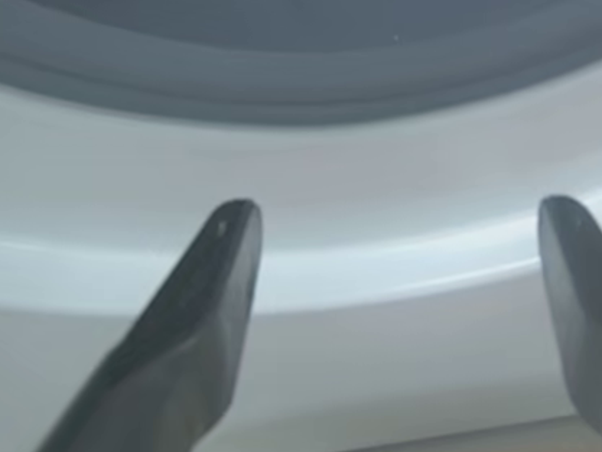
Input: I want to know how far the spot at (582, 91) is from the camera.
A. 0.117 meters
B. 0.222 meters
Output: B. 0.222 meters
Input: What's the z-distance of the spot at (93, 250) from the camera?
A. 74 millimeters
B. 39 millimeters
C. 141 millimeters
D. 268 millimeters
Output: D. 268 millimeters
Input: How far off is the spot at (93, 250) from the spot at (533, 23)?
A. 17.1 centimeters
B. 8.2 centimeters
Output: A. 17.1 centimeters
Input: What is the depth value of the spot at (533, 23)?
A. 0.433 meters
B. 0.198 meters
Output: B. 0.198 meters
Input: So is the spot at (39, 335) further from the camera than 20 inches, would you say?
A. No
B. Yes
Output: A. No
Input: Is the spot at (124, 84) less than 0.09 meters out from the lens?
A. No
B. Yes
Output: A. No
